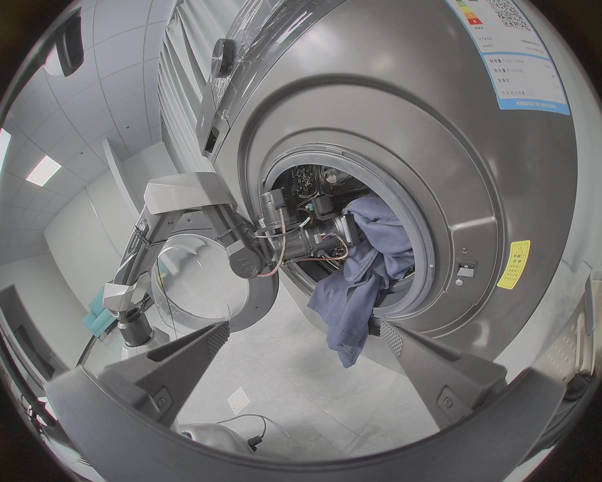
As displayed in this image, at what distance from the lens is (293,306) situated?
0.831m

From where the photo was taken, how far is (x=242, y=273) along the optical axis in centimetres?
26.1

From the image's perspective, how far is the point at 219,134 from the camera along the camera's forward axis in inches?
10.48

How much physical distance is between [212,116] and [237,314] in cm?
51.8

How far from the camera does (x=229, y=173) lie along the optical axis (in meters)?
0.337

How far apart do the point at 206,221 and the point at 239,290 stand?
211mm

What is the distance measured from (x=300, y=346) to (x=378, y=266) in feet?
1.751

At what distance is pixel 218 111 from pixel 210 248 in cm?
30.2

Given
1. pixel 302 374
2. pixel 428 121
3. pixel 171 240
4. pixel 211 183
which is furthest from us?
pixel 302 374

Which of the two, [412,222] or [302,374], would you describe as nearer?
[412,222]

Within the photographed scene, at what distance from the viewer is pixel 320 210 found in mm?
262

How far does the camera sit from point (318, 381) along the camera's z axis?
45.1 centimetres

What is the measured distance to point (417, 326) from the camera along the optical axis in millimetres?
209

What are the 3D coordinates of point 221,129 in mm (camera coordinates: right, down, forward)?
(-150, -207, 250)

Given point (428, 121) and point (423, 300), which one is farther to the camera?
point (423, 300)

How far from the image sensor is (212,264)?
391mm

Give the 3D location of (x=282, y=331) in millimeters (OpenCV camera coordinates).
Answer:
(-90, 429, 710)

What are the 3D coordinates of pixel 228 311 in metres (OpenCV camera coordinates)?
(-0.233, 0.224, 0.466)

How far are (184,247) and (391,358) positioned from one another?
60.3 centimetres

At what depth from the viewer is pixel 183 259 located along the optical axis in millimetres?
374

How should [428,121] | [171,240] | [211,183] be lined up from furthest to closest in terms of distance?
[171,240], [211,183], [428,121]

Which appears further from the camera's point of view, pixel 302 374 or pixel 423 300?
pixel 302 374

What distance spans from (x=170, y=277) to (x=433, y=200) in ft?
1.915
